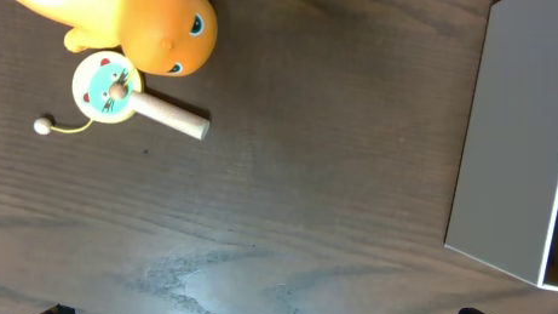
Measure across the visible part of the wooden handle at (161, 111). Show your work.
Actual size ≈ 5.9 cm
Opposite edges: (129, 97), (207, 131)
Size in the image = √((207 - 129)² + (131 - 97)²) = 85 px
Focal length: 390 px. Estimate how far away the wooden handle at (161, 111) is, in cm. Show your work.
Distance = focal length · actual size / size in the image = 390 · 5.9 / 85 = 27.1 cm
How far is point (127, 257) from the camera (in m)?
0.298
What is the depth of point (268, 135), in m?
0.295
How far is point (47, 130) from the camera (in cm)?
28.4
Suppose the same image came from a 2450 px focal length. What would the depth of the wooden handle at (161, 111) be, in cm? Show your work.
Distance = focal length · actual size / size in the image = 2450 · 5.9 / 85 = 170.1 cm
